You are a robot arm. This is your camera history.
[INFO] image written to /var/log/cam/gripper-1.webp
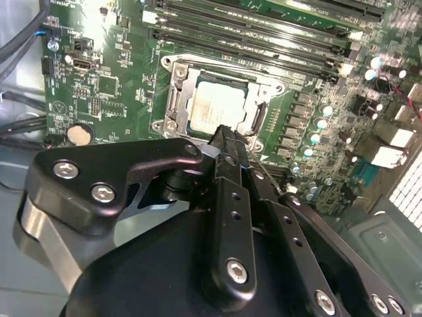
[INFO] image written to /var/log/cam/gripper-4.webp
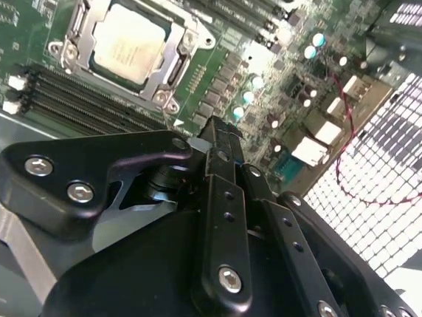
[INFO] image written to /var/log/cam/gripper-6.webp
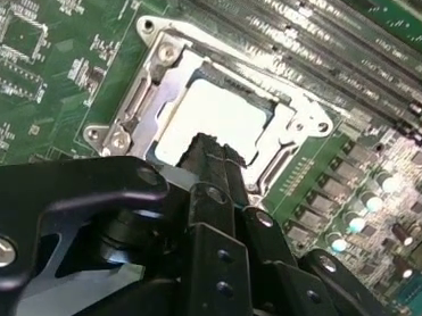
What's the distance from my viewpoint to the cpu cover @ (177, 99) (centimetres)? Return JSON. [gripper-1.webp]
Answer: {"value_cm": 21.6}
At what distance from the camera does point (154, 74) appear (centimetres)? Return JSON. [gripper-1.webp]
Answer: {"value_cm": 21.1}
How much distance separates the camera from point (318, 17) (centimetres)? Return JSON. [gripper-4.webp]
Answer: {"value_cm": 20.0}
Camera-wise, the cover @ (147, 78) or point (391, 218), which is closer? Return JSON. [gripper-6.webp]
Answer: {"value": "cover @ (147, 78)"}
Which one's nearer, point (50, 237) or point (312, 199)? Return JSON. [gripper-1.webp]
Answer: {"value": "point (50, 237)"}
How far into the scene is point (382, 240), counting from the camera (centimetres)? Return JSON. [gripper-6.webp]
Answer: {"value_cm": 25.1}
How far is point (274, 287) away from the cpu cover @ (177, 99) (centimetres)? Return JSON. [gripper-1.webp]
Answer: {"value_cm": 17.2}
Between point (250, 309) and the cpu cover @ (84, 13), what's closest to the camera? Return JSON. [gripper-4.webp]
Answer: {"value": "point (250, 309)"}
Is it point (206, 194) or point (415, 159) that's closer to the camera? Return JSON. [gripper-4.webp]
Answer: {"value": "point (206, 194)"}
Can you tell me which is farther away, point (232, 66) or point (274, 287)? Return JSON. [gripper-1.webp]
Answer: {"value": "point (232, 66)"}
